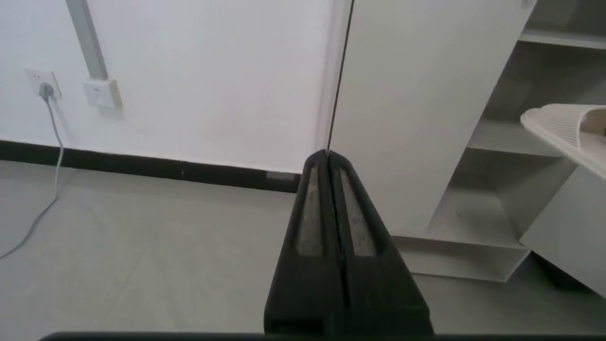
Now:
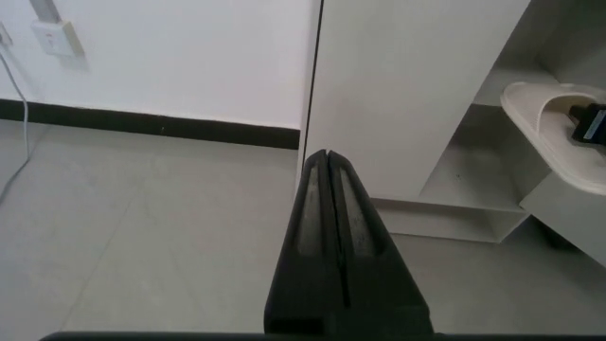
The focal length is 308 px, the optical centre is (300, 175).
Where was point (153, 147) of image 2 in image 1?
[174, 190]
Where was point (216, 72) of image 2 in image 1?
[237, 122]
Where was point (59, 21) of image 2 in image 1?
[106, 78]
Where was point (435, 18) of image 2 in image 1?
[432, 76]
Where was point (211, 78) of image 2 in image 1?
[233, 127]
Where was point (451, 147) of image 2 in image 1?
[452, 186]
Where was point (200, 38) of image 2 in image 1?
[226, 93]
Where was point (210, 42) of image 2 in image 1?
[235, 96]
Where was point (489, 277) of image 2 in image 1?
[498, 315]
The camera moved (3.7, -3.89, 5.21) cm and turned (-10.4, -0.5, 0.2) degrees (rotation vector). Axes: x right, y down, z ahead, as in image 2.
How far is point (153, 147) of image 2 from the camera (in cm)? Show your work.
In image 1: (174, 190)
Lens distortion: small
Corrected for the turn = (174, 190) rotated by (10.4, 0.5, -0.2) degrees = (176, 134)
Shift in x = 176 − 153 = 23 px
Pixels from centre = 176 − 300 = -124 px
Depth = (focal length × move right − pixels from centre × move ahead) ÷ shift = (308 × 3.7 − (-124) × 5.21) ÷ 23 = (1139.6 − (-646.04)) ÷ 23 = 1785.64 ÷ 23 = 77.6 cm
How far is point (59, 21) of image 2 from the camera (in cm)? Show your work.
In image 1: (106, 78)
Lens distortion: small
Corrected for the turn = (106, 78) rotated by (10.4, 0.5, -0.2) degrees = (94, 14)
Shift in x = 94 − 59 = 35 px
Pixels from centre = 94 − 300 = -206 px
Depth = (focal length × move right − pixels from centre × move ahead) ÷ shift = (308 × 3.7 − (-206) × 5.21) ÷ 35 = (1139.6 − (-1073.26)) ÷ 35 = 2212.86 ÷ 35 = 63.2 cm
